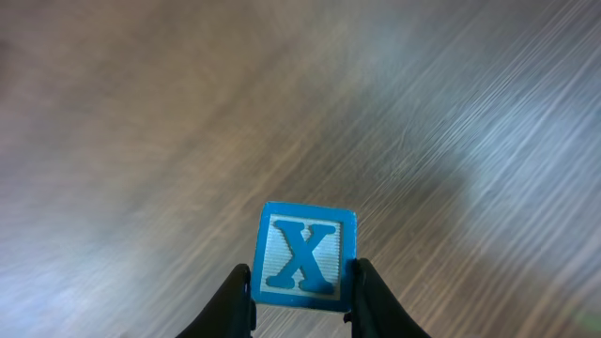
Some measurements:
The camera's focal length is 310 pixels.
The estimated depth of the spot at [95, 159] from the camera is 176 mm.
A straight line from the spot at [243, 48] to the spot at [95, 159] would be 110 mm long.
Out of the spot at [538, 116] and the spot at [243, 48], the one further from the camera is the spot at [538, 116].
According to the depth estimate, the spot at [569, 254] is 255 mm from the camera.
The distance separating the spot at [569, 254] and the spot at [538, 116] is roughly 121 mm.
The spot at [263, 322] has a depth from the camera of 200 mm.
